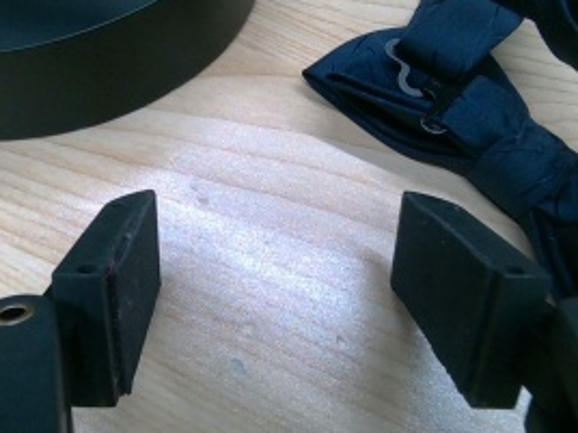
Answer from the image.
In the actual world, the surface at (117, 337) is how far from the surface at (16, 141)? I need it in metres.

Roughly 0.083 m in a straight line.

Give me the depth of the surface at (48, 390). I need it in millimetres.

About 47 mm from the camera.

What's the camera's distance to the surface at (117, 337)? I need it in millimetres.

The surface at (117, 337) sits about 65 mm away.

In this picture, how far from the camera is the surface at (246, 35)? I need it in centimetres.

Depth: 14.7 cm.

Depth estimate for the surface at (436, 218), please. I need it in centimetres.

Estimated at 8.3 cm.

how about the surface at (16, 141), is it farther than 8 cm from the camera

Yes.

